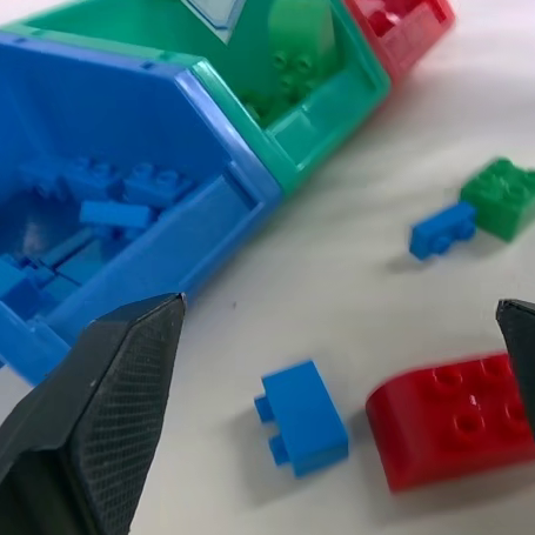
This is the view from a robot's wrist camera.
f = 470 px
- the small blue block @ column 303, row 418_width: 2.0 centimeters
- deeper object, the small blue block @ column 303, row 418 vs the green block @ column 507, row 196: the green block
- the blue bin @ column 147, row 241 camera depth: 16.6 centimeters
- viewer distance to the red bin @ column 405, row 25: 30.1 centimeters
